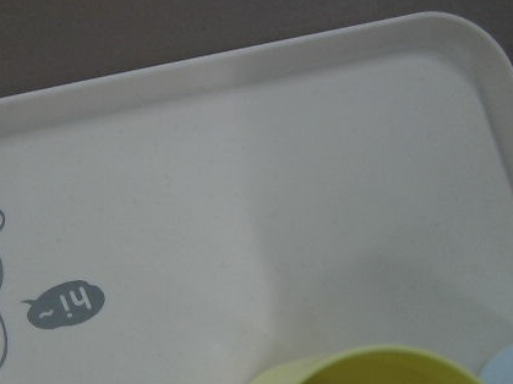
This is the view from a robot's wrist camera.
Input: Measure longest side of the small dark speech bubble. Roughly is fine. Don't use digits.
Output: one inch
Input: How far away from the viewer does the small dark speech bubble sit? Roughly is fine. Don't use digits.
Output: eight inches
